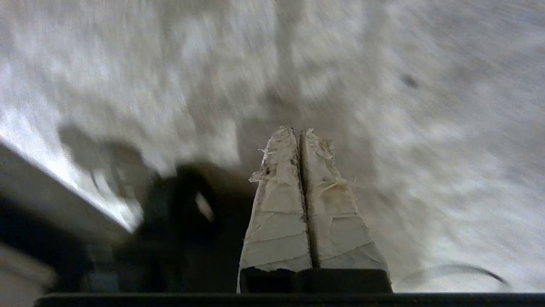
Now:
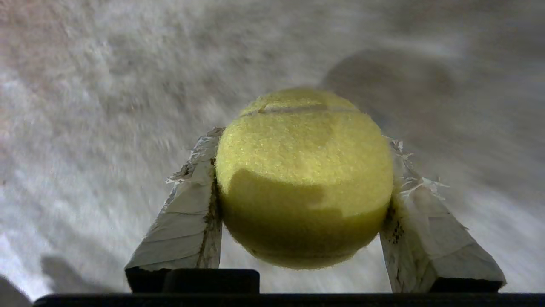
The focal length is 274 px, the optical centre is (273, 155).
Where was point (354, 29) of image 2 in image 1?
out of view
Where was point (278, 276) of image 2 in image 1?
[216, 82]
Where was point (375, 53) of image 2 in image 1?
out of view
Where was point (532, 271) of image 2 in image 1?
[345, 19]
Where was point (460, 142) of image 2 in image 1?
out of view
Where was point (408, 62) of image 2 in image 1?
out of view
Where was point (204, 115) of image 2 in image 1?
out of view
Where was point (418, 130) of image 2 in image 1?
out of view
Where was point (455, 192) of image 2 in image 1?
out of view
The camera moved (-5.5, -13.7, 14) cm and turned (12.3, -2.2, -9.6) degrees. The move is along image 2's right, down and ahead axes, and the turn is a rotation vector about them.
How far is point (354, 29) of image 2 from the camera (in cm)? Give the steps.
In image 1: out of view, so can't triangulate
Depth ≈ 13.8 cm
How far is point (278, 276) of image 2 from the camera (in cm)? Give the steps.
In image 1: (216, 82)
Lens distortion: small
Corrected for the turn = (216, 82) rotated by (-12.3, 2.2, 9.6) degrees = (236, 135)
Disparity in y = 135 − 276 = -141 px
Pixels from centre = 135 − 155 = -20 px
Depth = (focal length × move down − pixels from centre × move ahead) / disparity = (274 × (-13.7) − (-20) × 14) / (-141) = (-3753.8 − (-280)) / (-141) = -3473.8 / (-141) = 24.6 cm
